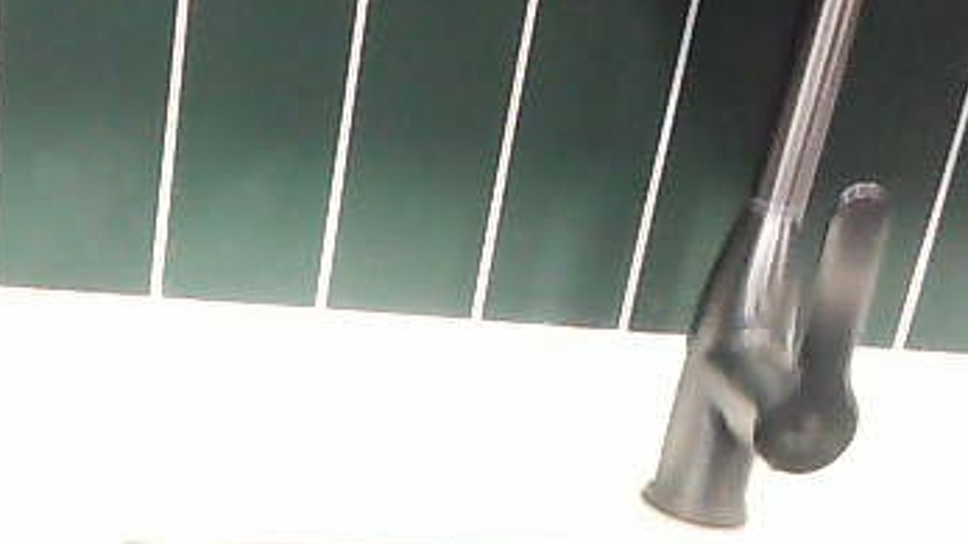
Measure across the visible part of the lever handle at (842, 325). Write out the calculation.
Physical size ≈ 10.7 cm
Edge pixels: (791, 469), (887, 201)
Apparent size = sqrt((887 - 791)^2 + (469 - 201)^2) = 285 px
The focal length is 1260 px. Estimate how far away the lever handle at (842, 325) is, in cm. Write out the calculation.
Distance = focal length * physical size / apparent size = 1260 * 10.7 / 285 = 47.3 cm
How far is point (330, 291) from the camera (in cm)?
58.1
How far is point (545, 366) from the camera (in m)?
0.603
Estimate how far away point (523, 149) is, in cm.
57.7
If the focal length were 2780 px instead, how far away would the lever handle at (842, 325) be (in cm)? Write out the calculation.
Distance = focal length * physical size / apparent size = 2780 * 10.7 / 285 = 104.4 cm
